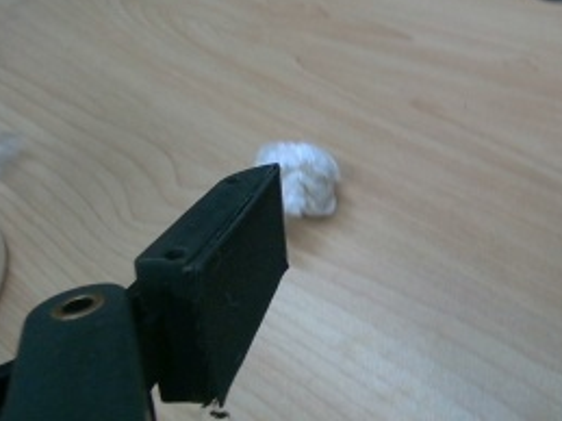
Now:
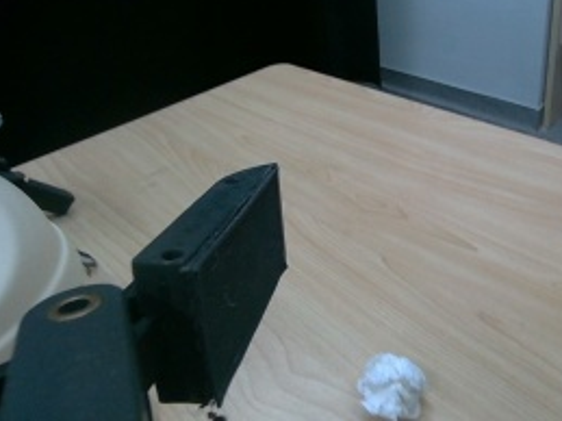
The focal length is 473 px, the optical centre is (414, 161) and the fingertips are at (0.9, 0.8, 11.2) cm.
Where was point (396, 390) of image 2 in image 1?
[297, 179]
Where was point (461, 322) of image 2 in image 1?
[390, 112]
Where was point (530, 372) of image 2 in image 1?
[474, 153]
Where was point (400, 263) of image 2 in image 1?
[318, 61]
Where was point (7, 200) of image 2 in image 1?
out of view
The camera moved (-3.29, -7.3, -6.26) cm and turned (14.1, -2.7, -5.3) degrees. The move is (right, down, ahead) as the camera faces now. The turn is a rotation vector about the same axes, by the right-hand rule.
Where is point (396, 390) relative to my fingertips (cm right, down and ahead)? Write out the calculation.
Match in image 1: (297, 179)
Lens distortion: small
With the camera's turn undone = (297, 179) rotated by (-14.1, 2.7, 5.3) degrees = (310, 288)
Parallax in y = 288 − 390 = -102 px
Pixels from centre = 288 − 161 = 127 px
Depth = (focal length × move down − pixels from centre × move ahead) / parallax = (473 × (-7.3) − 127 × (-6.26)) / (-102) = (-3452.9 − (-795.02)) / (-102) = -2657.88 / (-102) = 26.1 cm
Right of the camera = (x − centre x) × depth / focal length = (396 − 414) × 26.1 / 473 = -1.0 cm
Down from the camera = (y − centre y) × depth / focal length = (390 − 161) × 26.1 / 473 = 12.6 cm
Offset = (right, down, depth) − fingertips = (-1.0, 12.6, 26.1) − (0.9, 0.8, 11.2) = (-1.9, 11.8, 14.9) cm
Is that point where the fingertips would close? no
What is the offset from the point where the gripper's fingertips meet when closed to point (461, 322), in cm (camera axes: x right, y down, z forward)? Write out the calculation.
Match in image 1: (390, 112)
Lens distortion: small
With the camera's turn undone = (390, 112) rotated by (-14.1, 2.7, 5.3) degrees = (412, 228)
Parallax in y = 228 − 322 = -94 px
Pixels from centre = 228 − 161 = 67 px
Depth = (focal length × move down − pixels from centre × move ahead) / parallax = (473 × (-7.3) − 67 × (-6.26)) / (-94) = (-3452.9 − (-419.42)) / (-94) = -3033.48 / (-94) = 32.3 cm
Right of the camera = (x − centre x) × depth / focal length = (461 − 414) × 32.3 / 473 = 3.2 cm
Down from the camera = (y − centre y) × depth / focal length = (322 − 161) × 32.3 / 473 = 11.0 cm
Offset = (right, down, depth) − fingertips = (3.2, 11.0, 32.3) − (0.9, 0.8, 11.2) = (2.3, 10.2, 21.1) cm
Is that point where the fingertips would close? no
